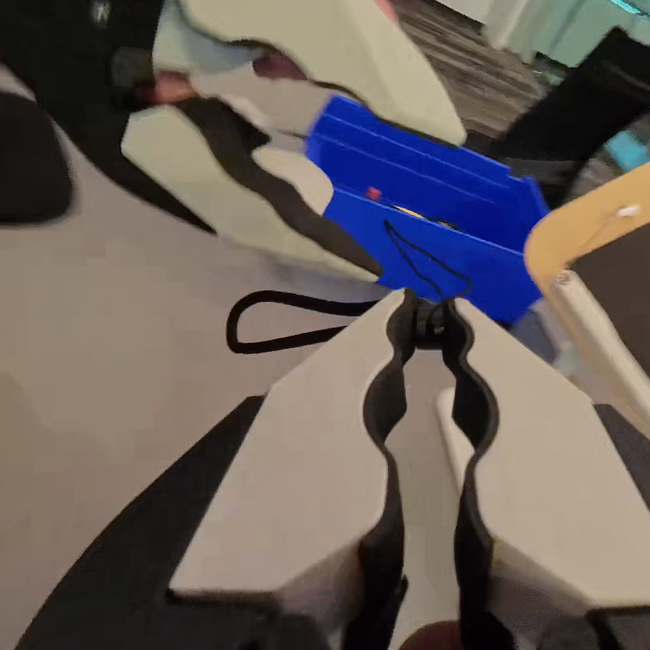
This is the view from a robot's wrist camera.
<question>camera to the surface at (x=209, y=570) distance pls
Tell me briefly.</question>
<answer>Measured from the camera, the surface at (x=209, y=570) is 2.7 inches away.</answer>
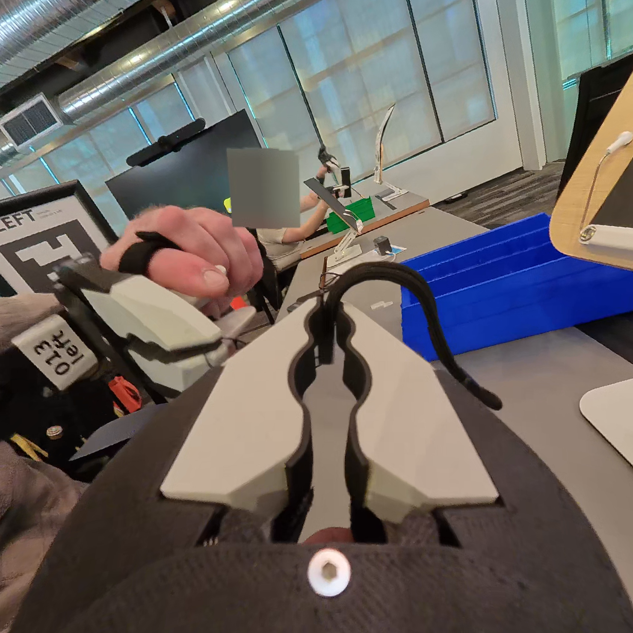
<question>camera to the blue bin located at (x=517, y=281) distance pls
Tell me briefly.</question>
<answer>Measured from the camera, the blue bin located at (x=517, y=281) is 16.4 inches away.</answer>
